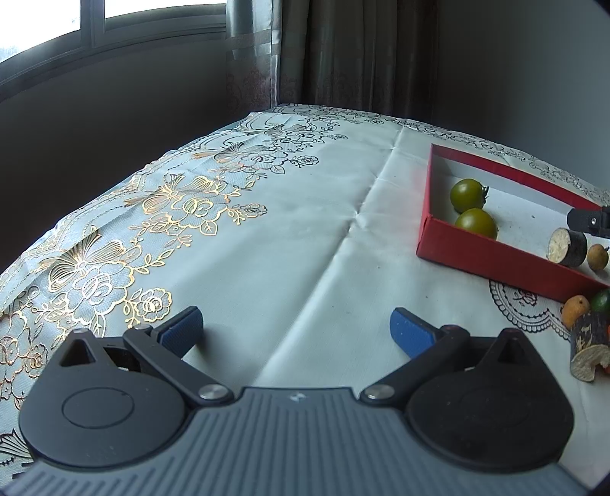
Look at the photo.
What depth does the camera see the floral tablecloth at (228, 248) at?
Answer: Close to 20.1 cm.
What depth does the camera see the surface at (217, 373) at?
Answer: Close to 12.4 cm.
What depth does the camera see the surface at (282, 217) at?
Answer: Close to 23.2 cm.
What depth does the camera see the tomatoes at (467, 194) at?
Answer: Close to 21.7 cm.
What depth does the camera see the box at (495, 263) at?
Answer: Close to 16.1 cm.
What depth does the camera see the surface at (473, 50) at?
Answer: Close to 79.6 cm.
